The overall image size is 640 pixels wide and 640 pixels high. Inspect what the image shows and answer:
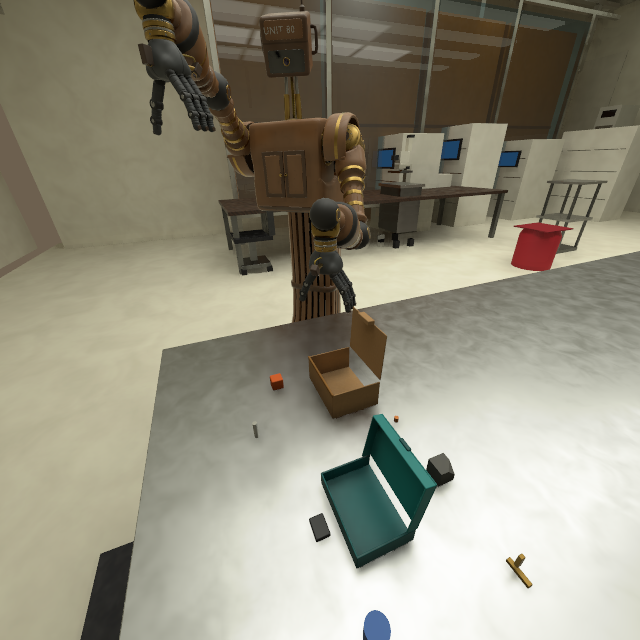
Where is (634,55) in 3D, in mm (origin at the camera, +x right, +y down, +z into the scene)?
(7053, -5932, 6564)

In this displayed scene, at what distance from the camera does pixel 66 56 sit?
4292 millimetres

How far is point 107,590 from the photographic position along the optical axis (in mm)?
1002

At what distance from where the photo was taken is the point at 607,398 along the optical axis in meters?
0.705

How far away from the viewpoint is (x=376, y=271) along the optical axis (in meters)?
3.804

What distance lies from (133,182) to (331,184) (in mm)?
5568

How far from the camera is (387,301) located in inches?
117.90

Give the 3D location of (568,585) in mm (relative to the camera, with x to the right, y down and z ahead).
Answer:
(341, 365, 402)

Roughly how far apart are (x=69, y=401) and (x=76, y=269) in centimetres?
331.0

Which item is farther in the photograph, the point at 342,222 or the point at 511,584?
the point at 342,222

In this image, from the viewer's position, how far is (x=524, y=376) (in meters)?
0.783

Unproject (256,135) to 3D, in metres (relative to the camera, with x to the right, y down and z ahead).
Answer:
(-0.248, -0.721, 1.144)

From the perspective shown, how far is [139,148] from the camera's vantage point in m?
5.043

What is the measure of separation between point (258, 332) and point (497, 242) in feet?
17.115

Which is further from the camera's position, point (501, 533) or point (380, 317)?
point (380, 317)

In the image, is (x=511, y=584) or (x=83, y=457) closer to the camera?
(x=511, y=584)

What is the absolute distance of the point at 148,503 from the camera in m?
0.514

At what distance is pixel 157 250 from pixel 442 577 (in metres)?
5.713

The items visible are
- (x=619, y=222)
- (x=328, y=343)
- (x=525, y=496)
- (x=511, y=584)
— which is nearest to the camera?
(x=511, y=584)

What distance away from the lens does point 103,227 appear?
5343mm

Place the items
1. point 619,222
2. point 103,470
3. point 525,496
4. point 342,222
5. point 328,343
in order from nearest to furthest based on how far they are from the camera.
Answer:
point 525,496
point 342,222
point 328,343
point 103,470
point 619,222

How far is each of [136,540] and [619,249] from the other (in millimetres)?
6335

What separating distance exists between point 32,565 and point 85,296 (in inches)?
117.82
